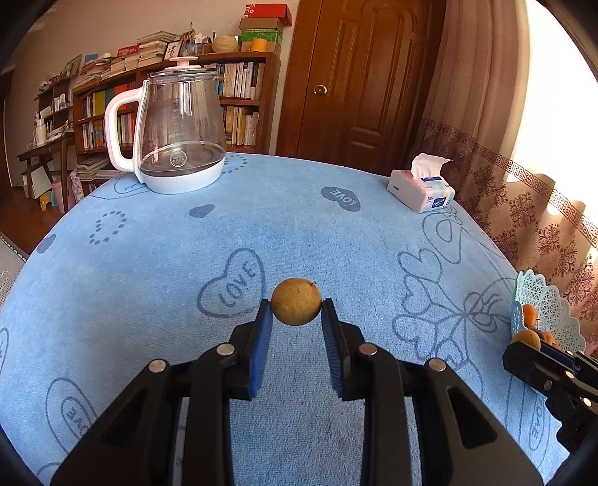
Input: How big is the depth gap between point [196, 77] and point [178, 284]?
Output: 46 mm
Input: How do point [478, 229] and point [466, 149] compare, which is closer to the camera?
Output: point [478, 229]
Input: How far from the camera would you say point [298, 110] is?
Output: 1159 mm
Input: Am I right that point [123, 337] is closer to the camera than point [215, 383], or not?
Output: no
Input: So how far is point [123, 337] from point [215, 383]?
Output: 135 mm
